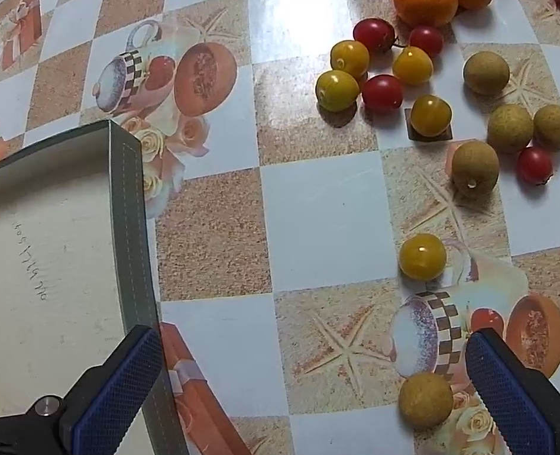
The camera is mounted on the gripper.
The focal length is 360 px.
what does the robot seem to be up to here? it looks like it's sorting or picking up small fruits, maybe to put in the box.
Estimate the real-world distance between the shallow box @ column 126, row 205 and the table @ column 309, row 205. 9.6 cm
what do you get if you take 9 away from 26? 17
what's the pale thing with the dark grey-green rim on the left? a shallow open box or tray
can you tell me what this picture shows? a gripper over a checked, printed tablecloth with small round fruits scattered on the right and a shallow open box on the left.
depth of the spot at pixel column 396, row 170 18.0 cm
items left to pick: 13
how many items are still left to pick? 13 items
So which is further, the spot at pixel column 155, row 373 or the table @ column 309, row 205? the table @ column 309, row 205
